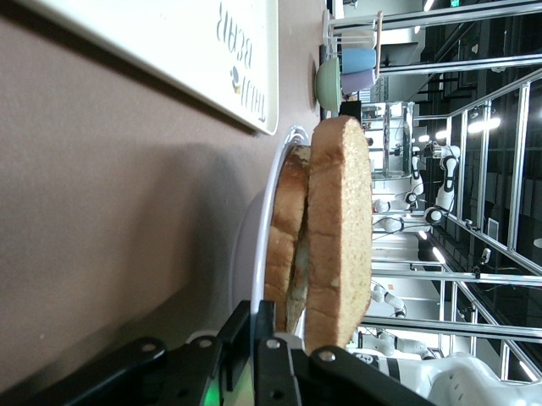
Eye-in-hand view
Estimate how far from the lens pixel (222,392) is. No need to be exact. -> 11 cm
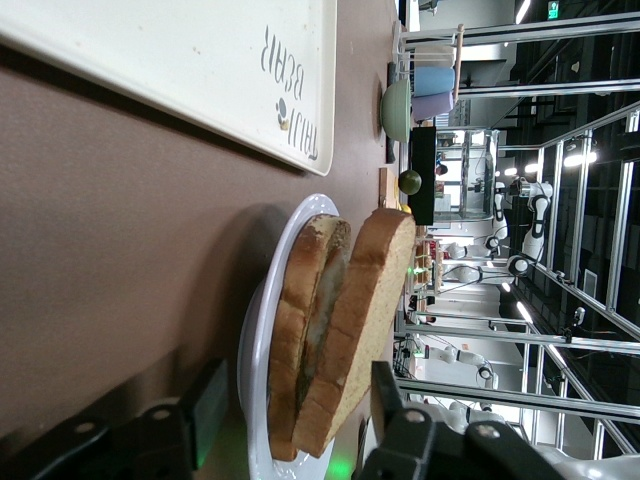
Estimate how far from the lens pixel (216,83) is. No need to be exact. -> 19 cm
